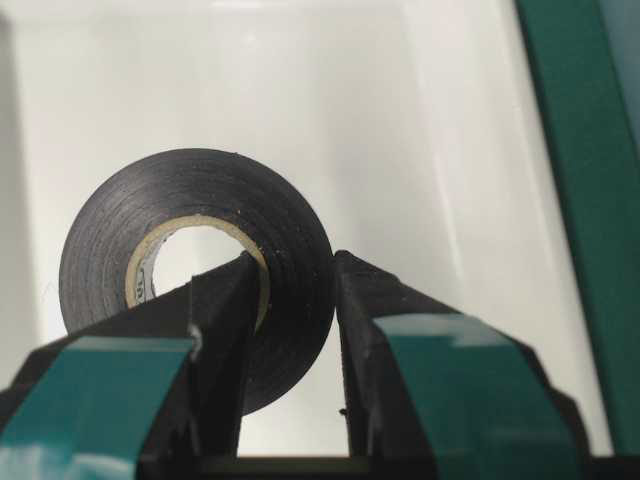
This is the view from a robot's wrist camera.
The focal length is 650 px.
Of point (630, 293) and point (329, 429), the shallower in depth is point (329, 429).
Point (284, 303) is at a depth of 150 millimeters.
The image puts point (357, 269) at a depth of 135 millimeters.
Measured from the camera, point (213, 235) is 243 millimeters away.
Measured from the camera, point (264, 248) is 148 millimeters away.
